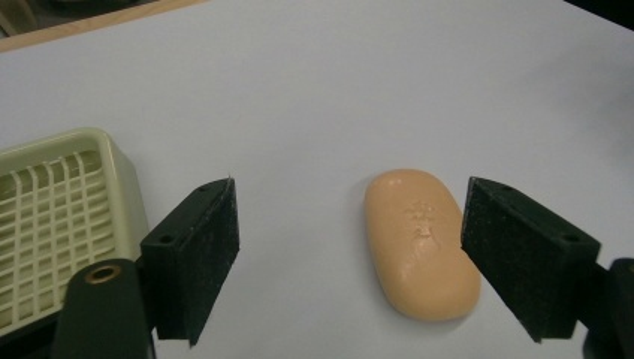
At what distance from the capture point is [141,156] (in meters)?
0.23

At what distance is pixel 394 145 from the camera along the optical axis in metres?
0.24

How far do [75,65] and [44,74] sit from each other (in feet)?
0.08

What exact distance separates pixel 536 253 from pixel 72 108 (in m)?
0.32

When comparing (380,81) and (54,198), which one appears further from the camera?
(380,81)

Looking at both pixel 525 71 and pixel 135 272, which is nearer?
pixel 135 272

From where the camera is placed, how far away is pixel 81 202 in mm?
193

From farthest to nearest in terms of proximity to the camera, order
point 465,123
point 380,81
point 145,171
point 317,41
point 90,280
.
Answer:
point 317,41 > point 380,81 > point 465,123 > point 145,171 > point 90,280

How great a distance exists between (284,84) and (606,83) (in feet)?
0.96

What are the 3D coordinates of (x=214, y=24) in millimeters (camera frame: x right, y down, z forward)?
(-108, -164, 341)

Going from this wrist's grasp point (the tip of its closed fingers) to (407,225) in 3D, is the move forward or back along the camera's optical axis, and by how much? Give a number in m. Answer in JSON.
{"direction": "forward", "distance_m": 0.064}

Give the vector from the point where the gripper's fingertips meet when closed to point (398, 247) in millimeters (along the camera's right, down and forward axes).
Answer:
(33, 28, 58)

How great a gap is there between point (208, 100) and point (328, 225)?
151 millimetres

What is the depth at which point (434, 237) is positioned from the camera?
172 mm

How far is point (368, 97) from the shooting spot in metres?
0.28

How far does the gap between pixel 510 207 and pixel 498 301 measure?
12.8 centimetres

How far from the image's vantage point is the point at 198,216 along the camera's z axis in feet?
0.25

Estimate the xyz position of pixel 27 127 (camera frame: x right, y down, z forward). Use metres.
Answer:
(-0.225, -0.040, 0.250)

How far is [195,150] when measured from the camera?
239 millimetres

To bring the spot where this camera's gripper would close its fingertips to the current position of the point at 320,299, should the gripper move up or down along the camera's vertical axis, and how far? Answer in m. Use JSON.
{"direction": "down", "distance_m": 0.058}

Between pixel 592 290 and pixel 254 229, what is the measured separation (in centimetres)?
16.7

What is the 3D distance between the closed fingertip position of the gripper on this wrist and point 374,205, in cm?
8.1

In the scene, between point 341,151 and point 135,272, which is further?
point 341,151

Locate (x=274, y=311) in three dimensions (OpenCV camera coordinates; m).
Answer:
(-0.023, 0.071, 0.174)

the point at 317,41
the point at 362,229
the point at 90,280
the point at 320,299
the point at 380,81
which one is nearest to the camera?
the point at 90,280

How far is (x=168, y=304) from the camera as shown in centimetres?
6.7

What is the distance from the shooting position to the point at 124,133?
0.25 metres
